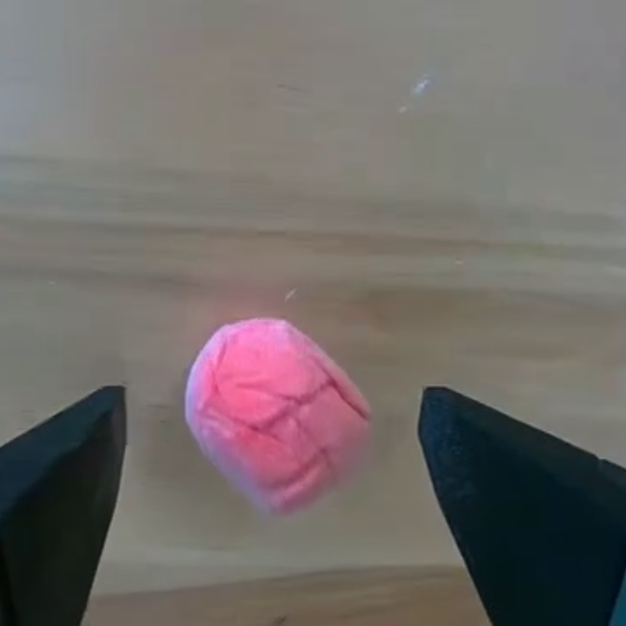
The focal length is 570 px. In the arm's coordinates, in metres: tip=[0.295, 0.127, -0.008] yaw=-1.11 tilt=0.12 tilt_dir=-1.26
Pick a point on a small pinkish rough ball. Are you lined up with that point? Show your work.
Small pinkish rough ball: pixel (277, 407)
Where the gripper would land: (286, 416)
Error right in the image ≈ -0.005 m
Error up in the image ≈ 0.014 m
Image right, in the arm's axes = (cos(yaw), sin(yaw)) = (cos(-1.11), sin(-1.11)) = (0.445, -0.896)
Image up, in the arm's axes = (-sin(yaw), cos(yaw)) = (0.896, 0.445)
Move = error right * image right + error up * image up = -0.005 * (0.445, -0.896) + 0.014 * (0.896, 0.445) = (0.010, 0.011) m
Target = tip + move = (0.295, 0.127) + (0.010, 0.011) = (0.305, 0.138) m
Length of the move = sqrt(0.010^2 + 0.011^2) = 0.015 m
Lined up (within 0.02 m)? 0.015 < 0.02, so yes
